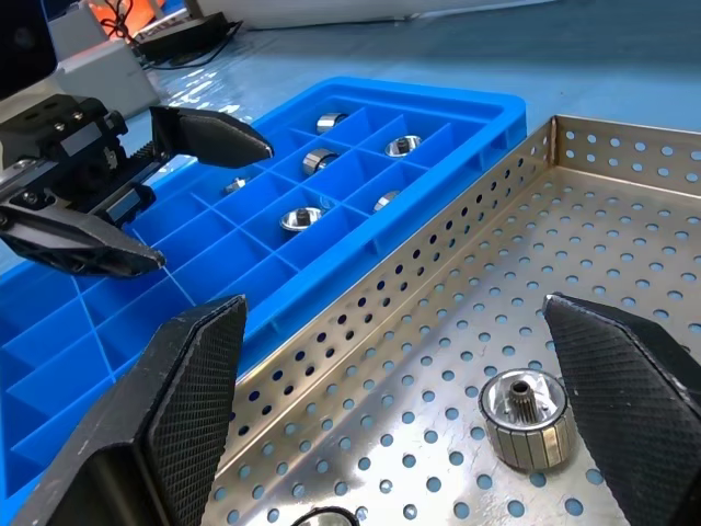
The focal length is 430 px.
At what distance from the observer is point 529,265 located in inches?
9.86

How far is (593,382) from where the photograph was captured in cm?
8.1

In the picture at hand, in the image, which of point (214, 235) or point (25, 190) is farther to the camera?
point (214, 235)

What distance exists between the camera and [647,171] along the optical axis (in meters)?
0.27

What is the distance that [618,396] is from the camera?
7.4cm

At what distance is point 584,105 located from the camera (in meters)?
0.35

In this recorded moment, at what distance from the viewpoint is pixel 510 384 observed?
0.18m

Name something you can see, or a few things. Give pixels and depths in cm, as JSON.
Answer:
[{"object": "roller", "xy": [526, 416], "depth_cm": 16.6}]

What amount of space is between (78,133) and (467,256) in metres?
0.22

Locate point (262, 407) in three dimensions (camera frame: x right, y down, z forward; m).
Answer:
(-0.041, 0.071, 0.218)

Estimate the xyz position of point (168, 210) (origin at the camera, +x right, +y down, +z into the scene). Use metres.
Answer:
(-0.150, -0.048, 0.369)

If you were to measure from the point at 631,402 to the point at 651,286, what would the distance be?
182mm

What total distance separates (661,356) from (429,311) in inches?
7.18

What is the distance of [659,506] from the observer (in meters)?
0.06

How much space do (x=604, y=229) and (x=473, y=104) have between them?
0.398ft

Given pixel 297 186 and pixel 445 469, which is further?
pixel 297 186

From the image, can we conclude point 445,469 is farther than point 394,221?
No

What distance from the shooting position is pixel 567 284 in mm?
232
